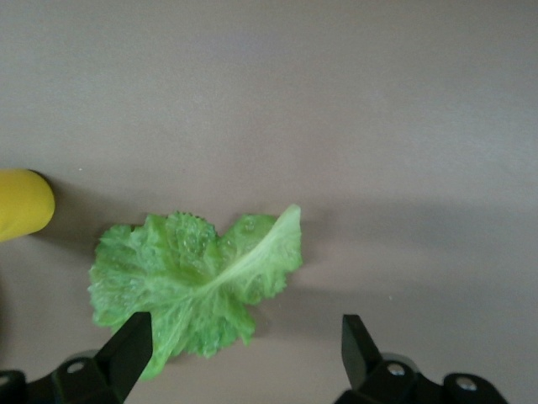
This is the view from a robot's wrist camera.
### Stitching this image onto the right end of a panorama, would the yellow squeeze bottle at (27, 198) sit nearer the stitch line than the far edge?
yes

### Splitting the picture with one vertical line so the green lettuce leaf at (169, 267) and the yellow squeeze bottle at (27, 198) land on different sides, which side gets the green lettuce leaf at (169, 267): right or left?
right

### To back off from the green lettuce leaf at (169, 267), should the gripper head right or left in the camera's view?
right

